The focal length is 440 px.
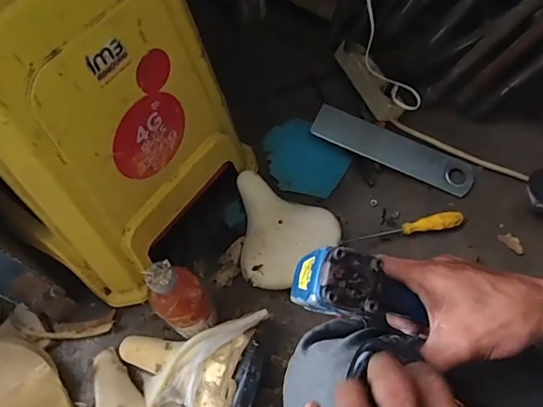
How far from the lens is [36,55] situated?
0.406 meters

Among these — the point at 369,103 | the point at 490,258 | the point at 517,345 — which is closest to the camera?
the point at 517,345

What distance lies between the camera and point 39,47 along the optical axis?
40.6 cm

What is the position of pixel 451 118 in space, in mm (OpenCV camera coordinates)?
(360, -170, 891)

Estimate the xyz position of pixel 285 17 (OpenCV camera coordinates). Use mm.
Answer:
(33, -429, 1026)

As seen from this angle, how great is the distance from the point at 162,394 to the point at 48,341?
21.5 centimetres

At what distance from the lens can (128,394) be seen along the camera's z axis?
643mm

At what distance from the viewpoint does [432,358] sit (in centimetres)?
32.0

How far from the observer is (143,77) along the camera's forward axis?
1.712 feet

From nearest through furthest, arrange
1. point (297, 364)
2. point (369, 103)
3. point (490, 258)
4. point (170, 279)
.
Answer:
point (297, 364) → point (170, 279) → point (490, 258) → point (369, 103)

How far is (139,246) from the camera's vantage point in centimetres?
64.8

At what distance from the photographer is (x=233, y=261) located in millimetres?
767

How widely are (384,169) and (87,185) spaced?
524mm

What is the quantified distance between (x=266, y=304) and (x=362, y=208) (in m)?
0.245

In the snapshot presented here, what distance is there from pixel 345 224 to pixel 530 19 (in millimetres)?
439

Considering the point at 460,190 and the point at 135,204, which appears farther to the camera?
the point at 460,190

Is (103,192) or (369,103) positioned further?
(369,103)

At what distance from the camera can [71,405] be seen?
2.145ft

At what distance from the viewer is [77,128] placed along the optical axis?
1.556 ft

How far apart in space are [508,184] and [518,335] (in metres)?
0.591

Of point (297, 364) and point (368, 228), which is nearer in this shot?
point (297, 364)

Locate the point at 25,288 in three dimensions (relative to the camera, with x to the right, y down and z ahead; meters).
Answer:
(-0.341, 0.119, 0.617)

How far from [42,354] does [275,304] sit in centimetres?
36.4
